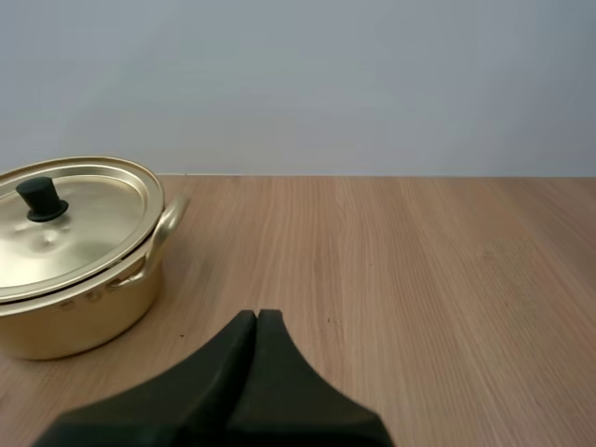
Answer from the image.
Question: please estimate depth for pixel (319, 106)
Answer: The camera is separated from pixel (319, 106) by 43.6 cm.

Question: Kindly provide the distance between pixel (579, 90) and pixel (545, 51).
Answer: distance from pixel (579, 90) to pixel (545, 51) is roughly 6.8 cm

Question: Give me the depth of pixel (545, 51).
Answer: From the viewpoint of this photo, pixel (545, 51) is 38.9 cm away.

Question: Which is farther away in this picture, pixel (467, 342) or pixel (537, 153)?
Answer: Looking at pixel (467, 342) and pixel (537, 153), the one further back is pixel (537, 153).

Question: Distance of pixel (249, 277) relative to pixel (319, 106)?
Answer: The vector from pixel (319, 106) to pixel (249, 277) has a length of 22.9 cm.

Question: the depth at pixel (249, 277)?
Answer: From where the picture was taken, pixel (249, 277) is about 32.8 cm away.

